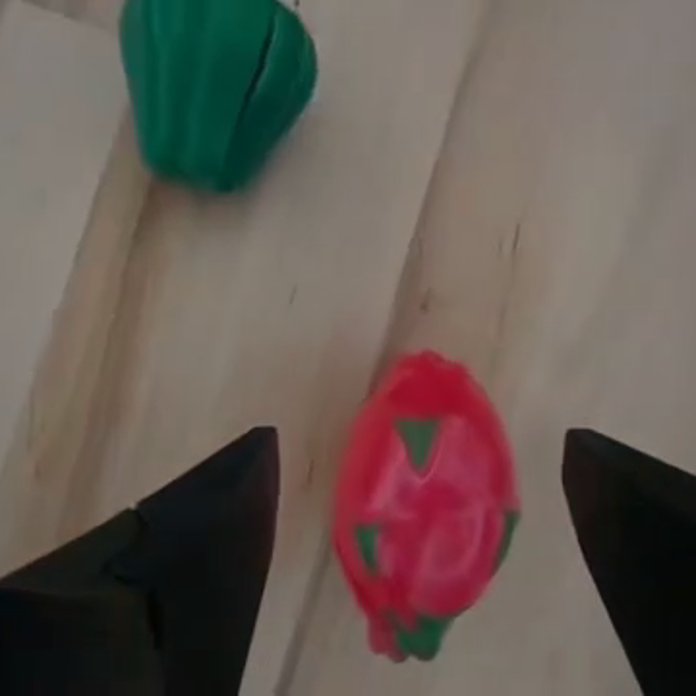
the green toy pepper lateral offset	left by 46 mm
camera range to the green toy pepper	150 mm
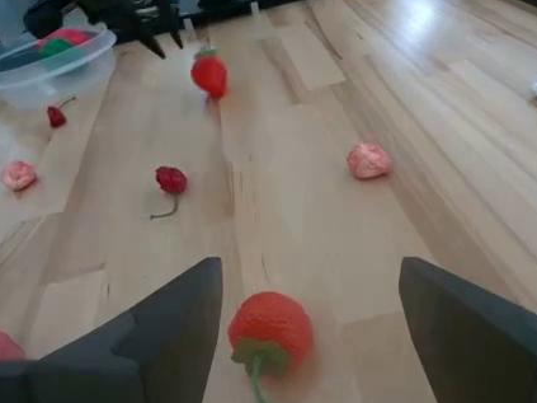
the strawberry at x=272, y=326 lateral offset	left by 13 mm
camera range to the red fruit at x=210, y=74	420 mm
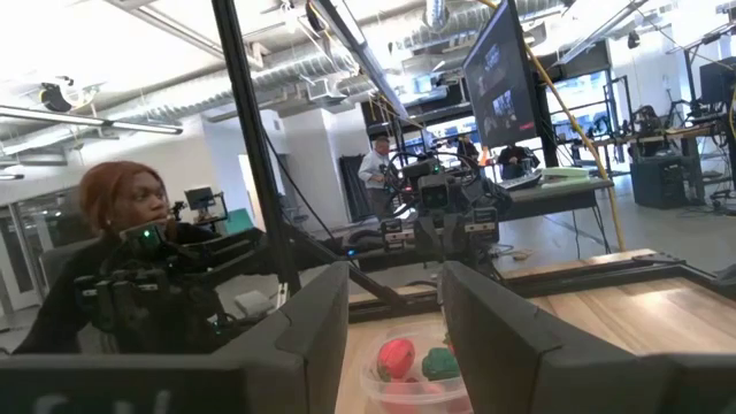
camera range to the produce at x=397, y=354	487 mm
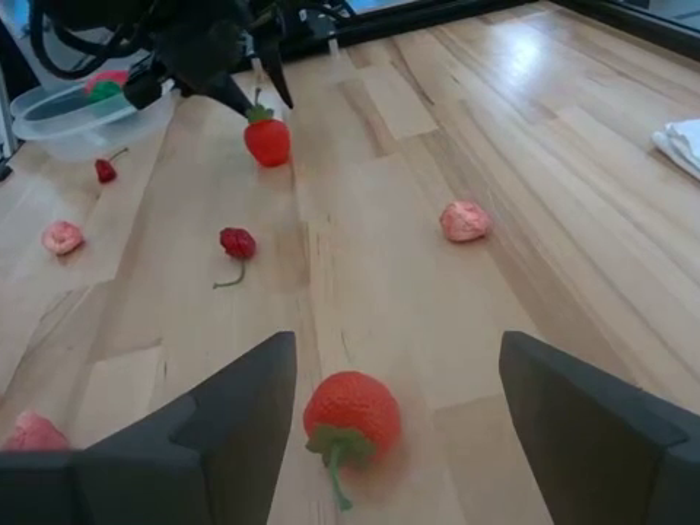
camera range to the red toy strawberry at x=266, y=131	410 mm
